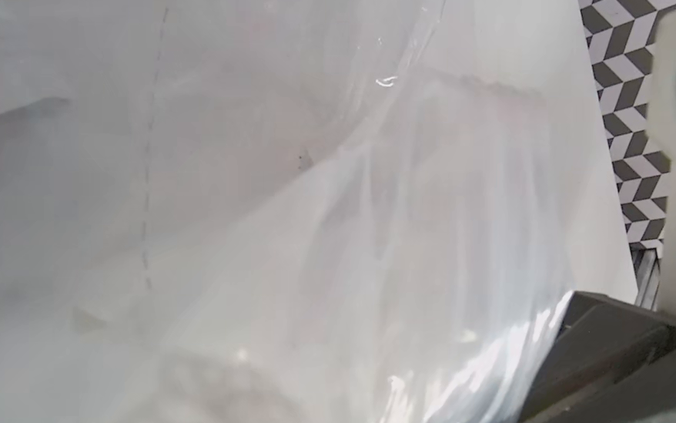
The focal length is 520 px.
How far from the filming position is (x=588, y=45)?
544 mm

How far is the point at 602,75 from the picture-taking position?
0.549 metres

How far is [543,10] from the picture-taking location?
0.453 metres

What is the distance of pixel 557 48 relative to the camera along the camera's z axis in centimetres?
47.2

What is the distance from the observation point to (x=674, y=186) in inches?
5.15

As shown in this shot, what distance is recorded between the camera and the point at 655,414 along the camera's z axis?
0.088 meters

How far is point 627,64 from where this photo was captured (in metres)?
0.530
